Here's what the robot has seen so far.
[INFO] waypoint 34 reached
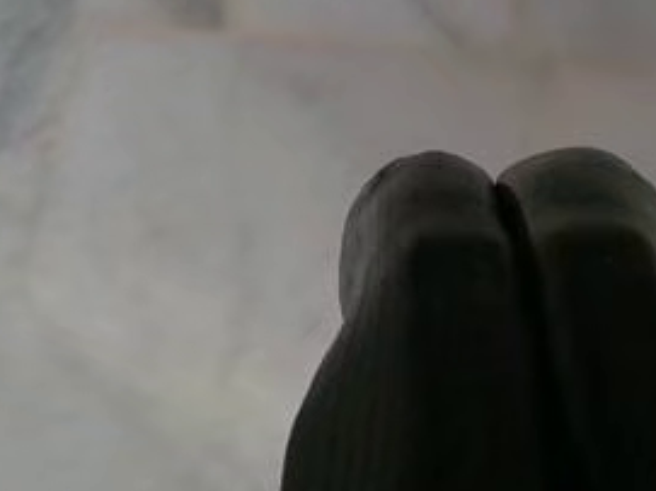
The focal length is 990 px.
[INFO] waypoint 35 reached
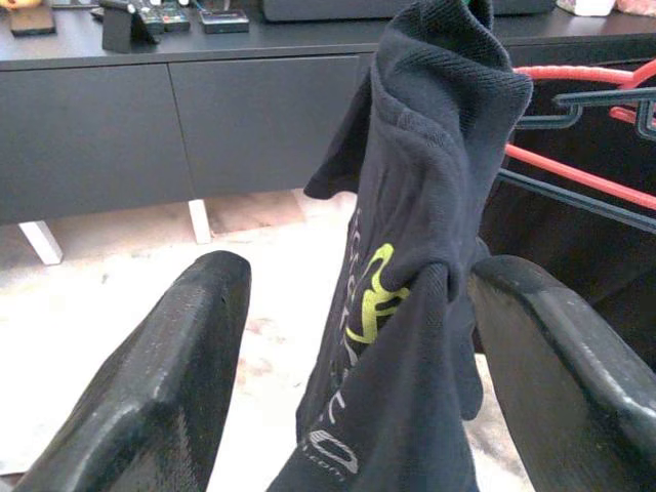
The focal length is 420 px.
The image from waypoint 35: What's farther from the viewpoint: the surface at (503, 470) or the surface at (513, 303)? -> The surface at (503, 470)
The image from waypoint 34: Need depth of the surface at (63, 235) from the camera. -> 0.676 m
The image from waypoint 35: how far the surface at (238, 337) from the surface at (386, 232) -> 0.078 m
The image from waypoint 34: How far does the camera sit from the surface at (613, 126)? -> 0.606 m
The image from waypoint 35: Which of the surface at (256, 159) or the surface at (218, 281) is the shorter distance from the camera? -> The surface at (218, 281)
